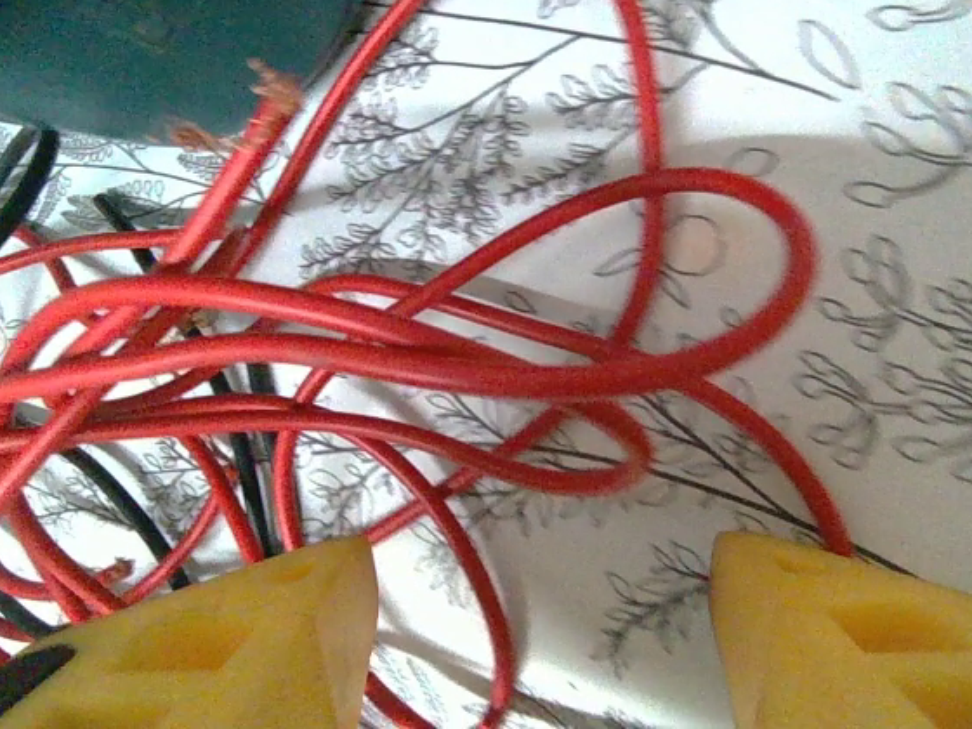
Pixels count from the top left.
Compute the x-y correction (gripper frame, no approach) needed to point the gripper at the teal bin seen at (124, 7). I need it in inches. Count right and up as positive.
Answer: [-1.9, 2.8]
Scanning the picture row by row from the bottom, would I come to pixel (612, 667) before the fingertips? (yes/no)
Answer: yes
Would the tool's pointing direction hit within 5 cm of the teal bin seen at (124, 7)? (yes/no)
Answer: no
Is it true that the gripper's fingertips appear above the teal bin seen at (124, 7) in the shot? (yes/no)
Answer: no
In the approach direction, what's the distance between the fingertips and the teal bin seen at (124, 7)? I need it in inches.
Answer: 0.6
